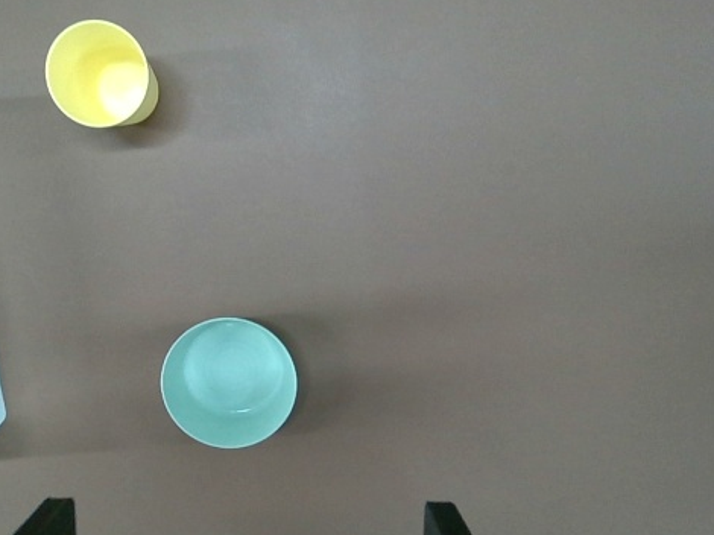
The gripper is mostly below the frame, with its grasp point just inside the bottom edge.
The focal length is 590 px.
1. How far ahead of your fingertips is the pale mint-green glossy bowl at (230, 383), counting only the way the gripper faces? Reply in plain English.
Ignoring sideways offset, the pale mint-green glossy bowl at (230, 383) is ahead of the fingertips along the gripper's axis by 39.7 centimetres.
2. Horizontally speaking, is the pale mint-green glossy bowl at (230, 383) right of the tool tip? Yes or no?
No.
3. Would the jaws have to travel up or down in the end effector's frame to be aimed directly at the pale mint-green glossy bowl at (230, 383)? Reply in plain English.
In the tool frame, pointing straight at the pale mint-green glossy bowl at (230, 383) requires the gripper to move down.
